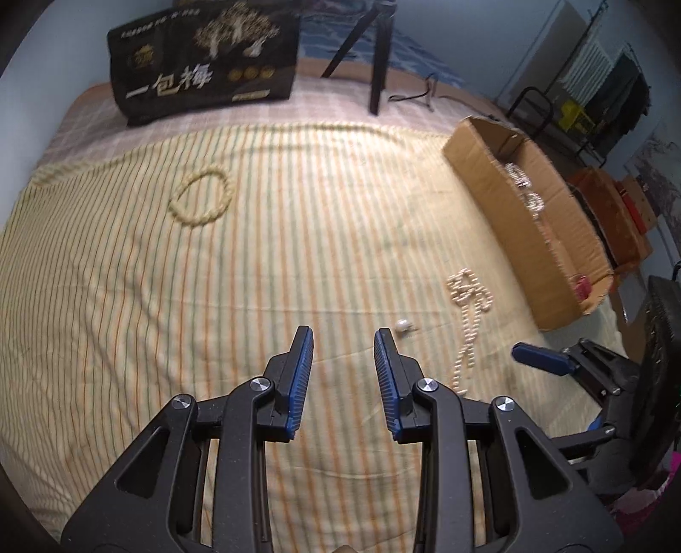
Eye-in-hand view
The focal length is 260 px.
Q1. What's the depth of the spot at (447, 260) in this frame?
A1. About 22.2 cm.

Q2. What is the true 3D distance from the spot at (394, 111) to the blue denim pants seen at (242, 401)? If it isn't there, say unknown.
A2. unknown

Q3. Which lies at a shorter distance from the camera: the spot at (375, 446) or the spot at (472, 332)?
A3. The spot at (375, 446).

Q4. If you stretched a string from the spot at (484, 151) straight to the black printed bag seen at (204, 64), how long would it be? If it isn't there, say unknown.
A4. About 32.9 cm.

